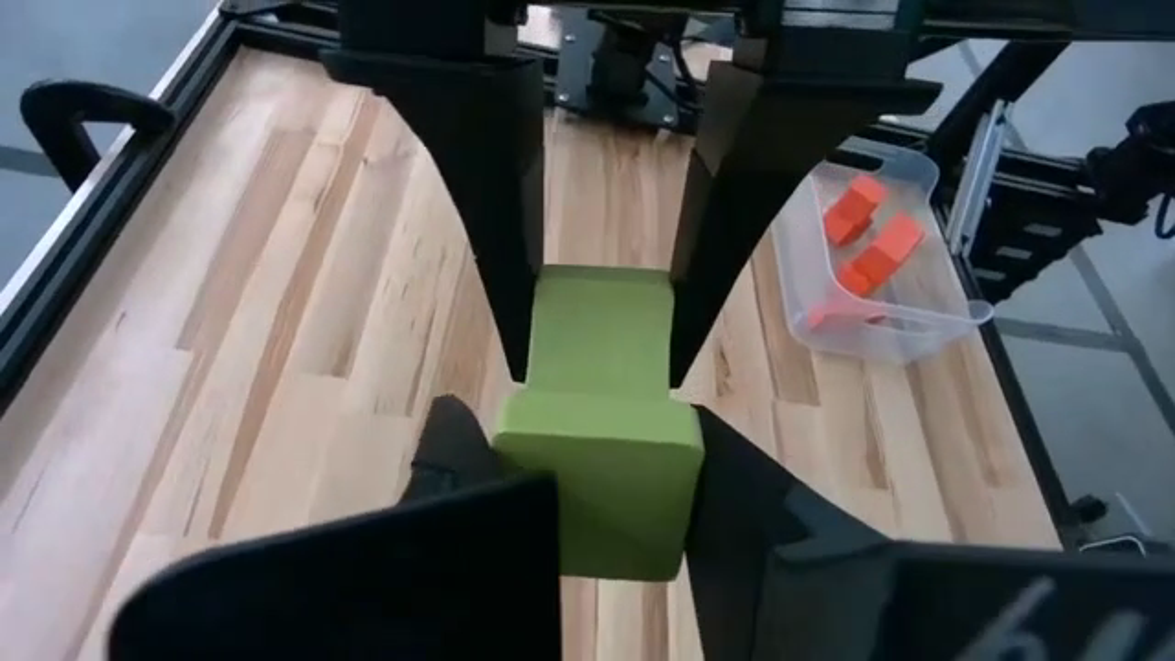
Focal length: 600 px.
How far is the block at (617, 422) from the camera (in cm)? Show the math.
Actual span: about 2.8 cm
Edge pixels: (501, 418), (699, 426)
Apparent span = sqrt((699 - 501)^2 + (426 - 418)^2) = 198 px
Depth = focal length * actual span / apparent span = 600 * 2.8 / 198 = 8.5 cm
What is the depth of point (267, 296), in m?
0.427
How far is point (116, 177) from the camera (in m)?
0.440
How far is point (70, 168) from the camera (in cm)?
47.9
